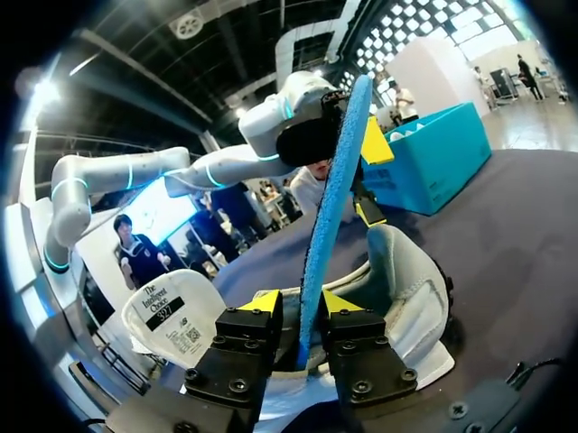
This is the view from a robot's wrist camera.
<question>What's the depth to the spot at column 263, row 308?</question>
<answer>9.2 cm</answer>
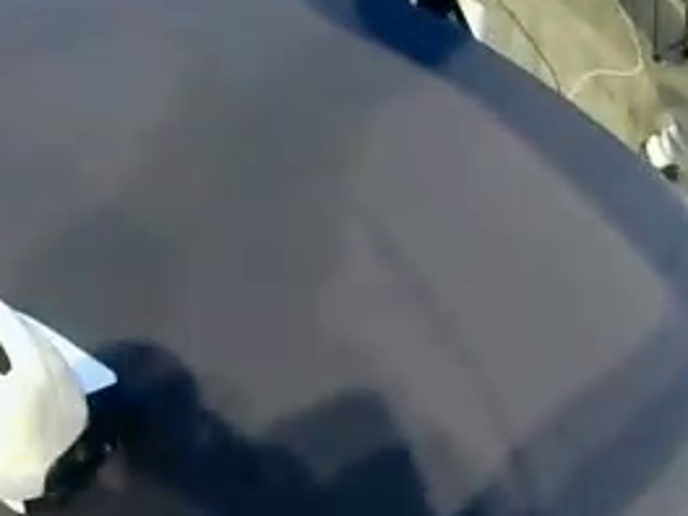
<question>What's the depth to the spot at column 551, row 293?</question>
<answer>37.6 cm</answer>
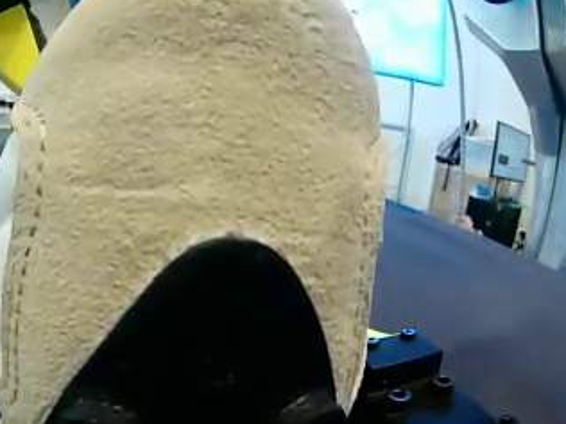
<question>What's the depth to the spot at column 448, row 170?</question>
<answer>289.3 cm</answer>
